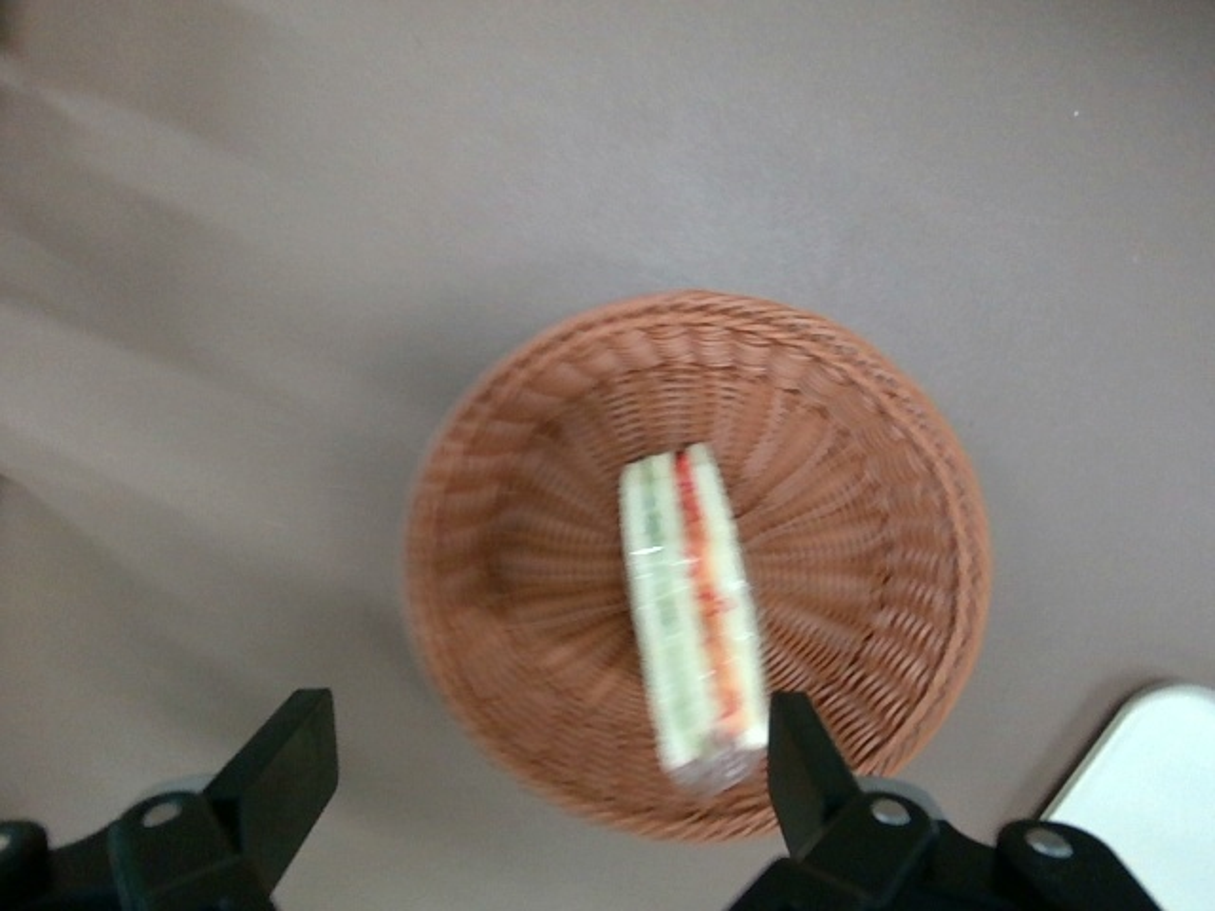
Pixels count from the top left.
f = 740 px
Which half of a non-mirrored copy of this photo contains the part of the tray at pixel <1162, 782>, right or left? right
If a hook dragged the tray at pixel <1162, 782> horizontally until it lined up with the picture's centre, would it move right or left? left
